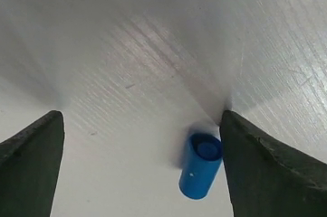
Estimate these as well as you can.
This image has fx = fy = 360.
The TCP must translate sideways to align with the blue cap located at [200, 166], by 2.6 centimetres to the right.
